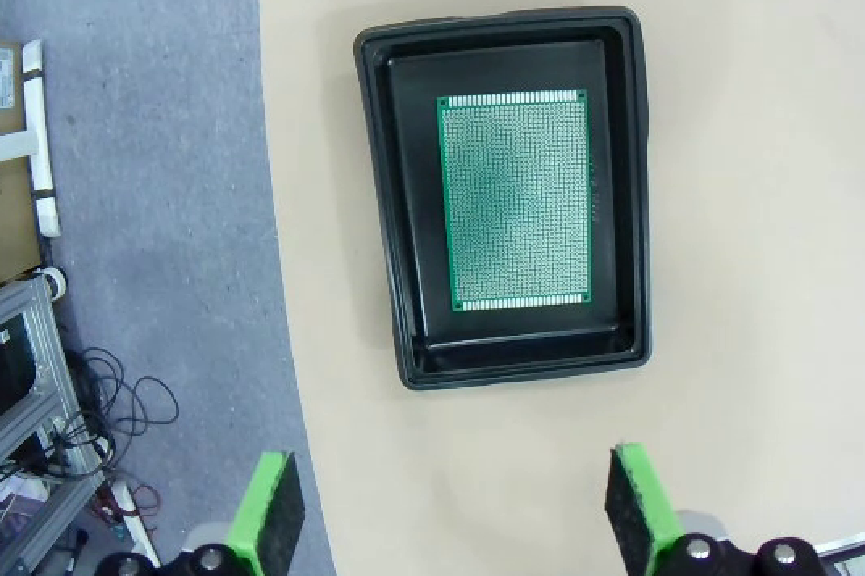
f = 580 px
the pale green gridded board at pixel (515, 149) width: 79 millimetres
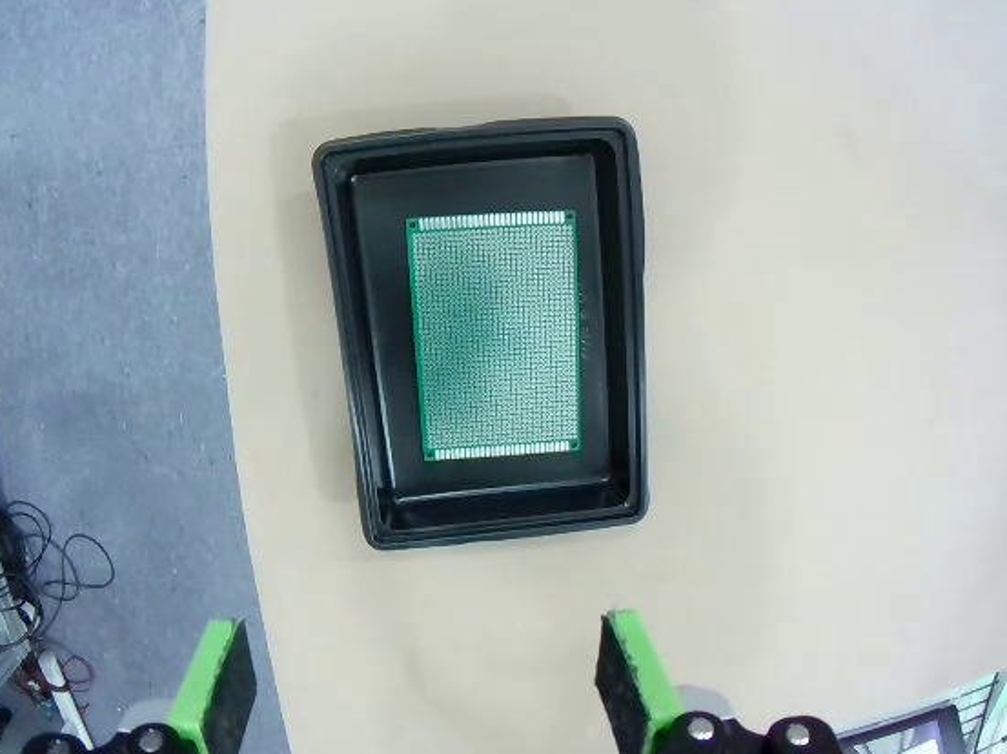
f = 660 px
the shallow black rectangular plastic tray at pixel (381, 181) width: 134 millimetres
